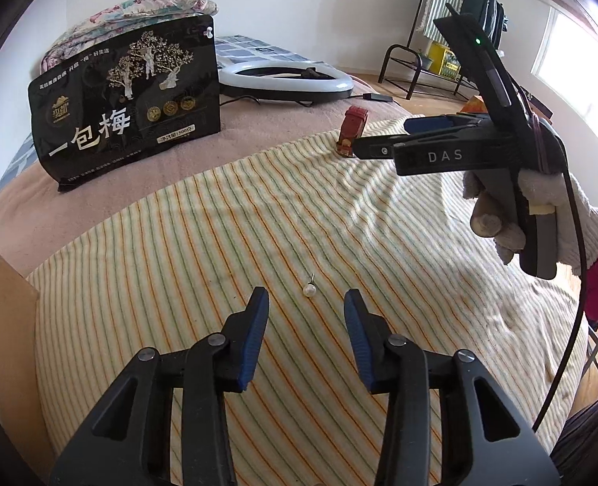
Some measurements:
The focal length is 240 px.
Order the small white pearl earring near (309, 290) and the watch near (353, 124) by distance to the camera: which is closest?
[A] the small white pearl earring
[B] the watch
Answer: A
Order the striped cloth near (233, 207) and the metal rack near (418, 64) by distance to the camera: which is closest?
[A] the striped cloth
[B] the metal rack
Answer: A
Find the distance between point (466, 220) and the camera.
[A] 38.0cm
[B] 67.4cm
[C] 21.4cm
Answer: C
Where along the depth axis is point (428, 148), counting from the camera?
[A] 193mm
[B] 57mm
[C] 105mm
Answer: C
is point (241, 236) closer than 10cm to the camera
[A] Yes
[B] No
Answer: B
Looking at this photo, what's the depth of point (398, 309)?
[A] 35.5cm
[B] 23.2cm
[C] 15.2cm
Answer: C
